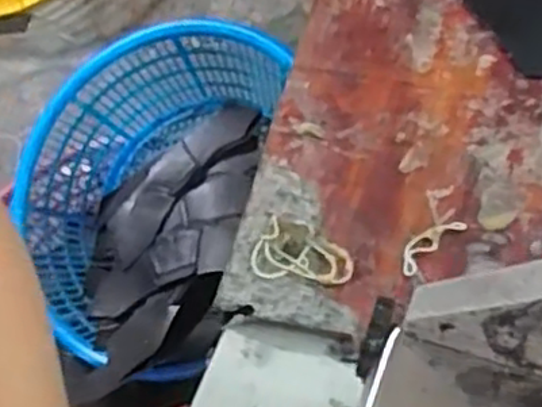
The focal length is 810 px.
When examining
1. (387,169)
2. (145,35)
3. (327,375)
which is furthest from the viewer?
(145,35)

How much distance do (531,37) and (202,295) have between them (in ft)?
2.451

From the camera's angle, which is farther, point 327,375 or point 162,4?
point 162,4

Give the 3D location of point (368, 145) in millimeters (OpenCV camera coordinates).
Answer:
(75, -44, 612)

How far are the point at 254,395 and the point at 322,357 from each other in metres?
0.052

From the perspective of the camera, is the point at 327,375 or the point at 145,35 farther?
the point at 145,35

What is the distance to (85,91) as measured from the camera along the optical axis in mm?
1437

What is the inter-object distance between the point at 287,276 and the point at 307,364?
62mm

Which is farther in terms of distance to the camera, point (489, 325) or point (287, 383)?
point (287, 383)

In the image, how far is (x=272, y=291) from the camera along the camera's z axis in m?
0.555

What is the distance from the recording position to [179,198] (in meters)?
1.357

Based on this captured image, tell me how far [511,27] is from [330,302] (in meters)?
0.280

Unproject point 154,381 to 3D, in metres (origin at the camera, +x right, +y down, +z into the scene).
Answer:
(-0.172, 0.268, 1.213)

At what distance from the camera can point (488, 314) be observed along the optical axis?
1.065ft

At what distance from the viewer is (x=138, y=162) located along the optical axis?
148.8 cm

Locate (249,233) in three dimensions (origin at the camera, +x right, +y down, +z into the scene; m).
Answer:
(-0.015, 0.022, 0.586)

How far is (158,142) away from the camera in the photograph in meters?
1.483

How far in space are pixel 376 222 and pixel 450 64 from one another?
15.8cm

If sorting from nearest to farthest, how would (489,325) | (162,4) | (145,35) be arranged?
(489,325) < (145,35) < (162,4)

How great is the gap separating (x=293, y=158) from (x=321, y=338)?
14.3 centimetres

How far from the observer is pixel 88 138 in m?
1.480

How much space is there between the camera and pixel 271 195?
1.952 ft

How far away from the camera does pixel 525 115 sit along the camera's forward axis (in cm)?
61.3
